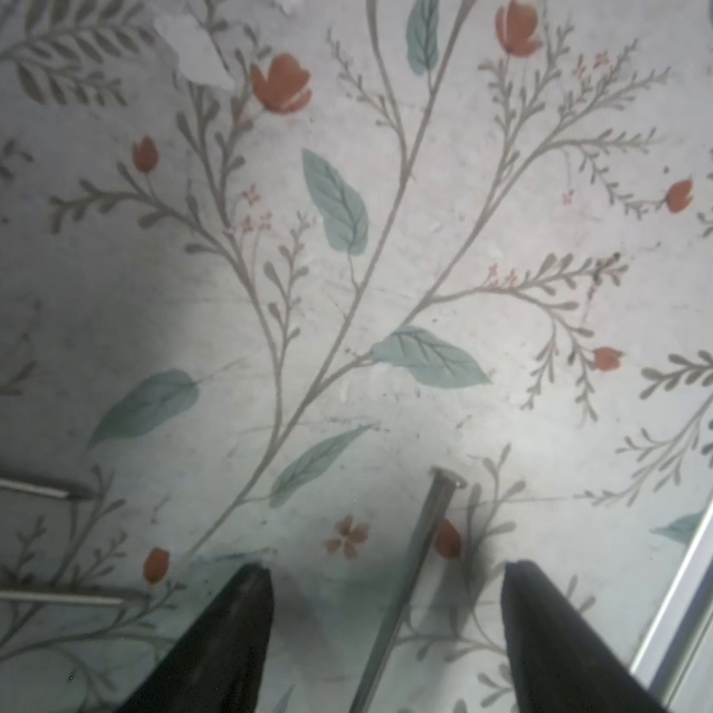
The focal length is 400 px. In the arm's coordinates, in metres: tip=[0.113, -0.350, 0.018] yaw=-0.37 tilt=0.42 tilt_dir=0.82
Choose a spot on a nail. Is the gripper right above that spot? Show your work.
Nail: pixel (403, 587)
Where the gripper would land: (377, 563)
Error right in the image ≈ 0.007 m
Error up in the image ≈ -0.007 m
Image right, in the arm's axes = (cos(yaw), sin(yaw)) = (cos(-0.37), sin(-0.37)) = (0.932, -0.362)
Image up, in the arm's axes = (-sin(yaw), cos(yaw)) = (0.362, 0.932)
Move = error right × image right + error up × image up = 0.007 × (0.932, -0.362) + (-0.007) × (0.362, 0.932) = (0.004, -0.009) m
New position = tip + move = (0.113, -0.350) + (0.004, -0.009) = (0.117, -0.359) m
Length of the move = √(0.004² + (-0.009)²) = 0.010 m
Lined up (within 0.02 m)? 0.010 < 0.02, so yes
